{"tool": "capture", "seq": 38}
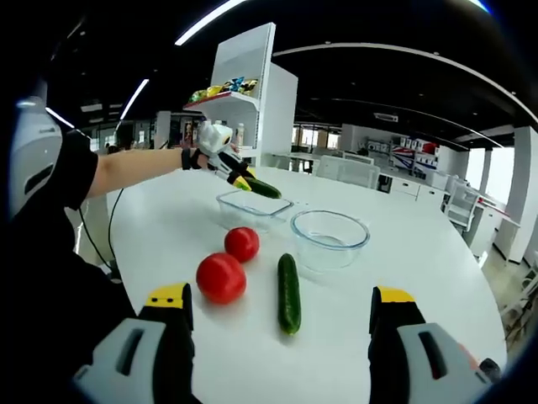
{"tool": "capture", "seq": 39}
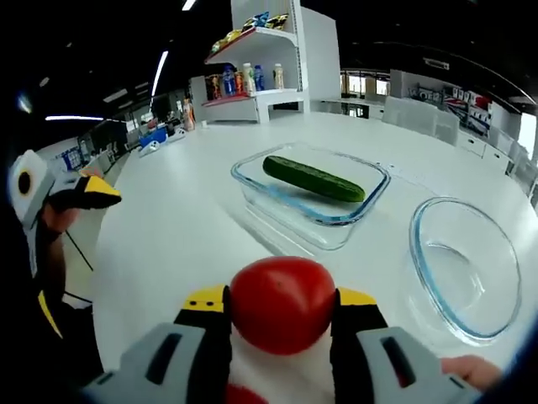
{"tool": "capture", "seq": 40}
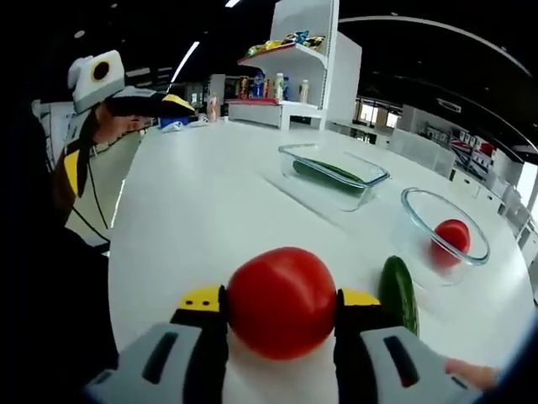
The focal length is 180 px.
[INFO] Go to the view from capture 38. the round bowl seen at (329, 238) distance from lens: 17 in
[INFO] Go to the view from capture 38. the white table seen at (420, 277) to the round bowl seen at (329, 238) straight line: 10 in
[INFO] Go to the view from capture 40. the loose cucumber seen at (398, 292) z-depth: 5 in
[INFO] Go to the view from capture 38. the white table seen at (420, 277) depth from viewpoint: 11 in
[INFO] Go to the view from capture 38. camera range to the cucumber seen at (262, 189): 17 in
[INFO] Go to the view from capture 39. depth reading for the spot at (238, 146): 21 in
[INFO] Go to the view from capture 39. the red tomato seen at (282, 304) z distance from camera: 3 in
